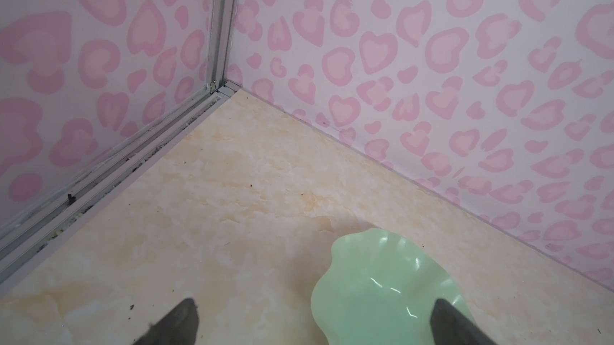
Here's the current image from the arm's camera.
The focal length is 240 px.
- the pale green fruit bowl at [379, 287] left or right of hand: right
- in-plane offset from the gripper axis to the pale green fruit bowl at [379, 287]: right by 101 millimetres, down by 211 millimetres
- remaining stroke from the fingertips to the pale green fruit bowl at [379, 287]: 185 millimetres
